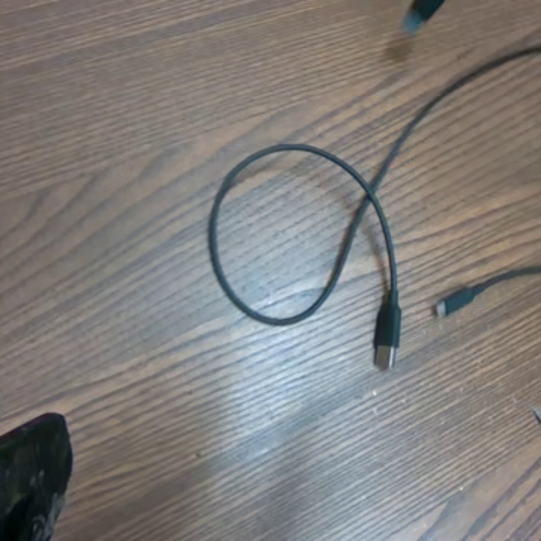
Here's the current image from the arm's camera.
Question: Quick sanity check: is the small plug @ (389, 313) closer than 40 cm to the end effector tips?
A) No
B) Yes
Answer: B)

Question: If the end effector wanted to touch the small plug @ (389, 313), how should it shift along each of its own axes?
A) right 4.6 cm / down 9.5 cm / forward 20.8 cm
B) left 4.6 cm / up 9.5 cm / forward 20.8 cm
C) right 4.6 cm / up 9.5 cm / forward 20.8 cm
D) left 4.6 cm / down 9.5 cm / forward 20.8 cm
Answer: A)

